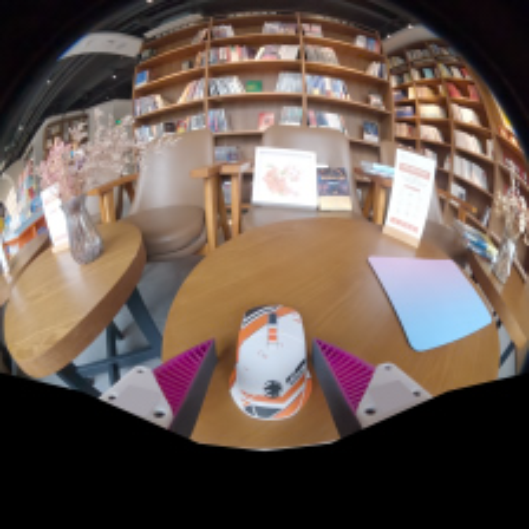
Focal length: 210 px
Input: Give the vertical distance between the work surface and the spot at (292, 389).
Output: ~0.03 metres
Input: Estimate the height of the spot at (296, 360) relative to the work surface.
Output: ~0.04 metres
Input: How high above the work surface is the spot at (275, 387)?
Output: ~0.04 metres
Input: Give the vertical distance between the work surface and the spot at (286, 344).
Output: ~0.04 metres
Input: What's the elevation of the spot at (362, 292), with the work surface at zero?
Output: ~0.00 metres
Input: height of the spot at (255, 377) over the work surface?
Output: ~0.03 metres
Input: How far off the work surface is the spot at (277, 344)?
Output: ~0.04 metres
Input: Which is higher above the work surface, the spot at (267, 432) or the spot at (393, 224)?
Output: the spot at (393, 224)
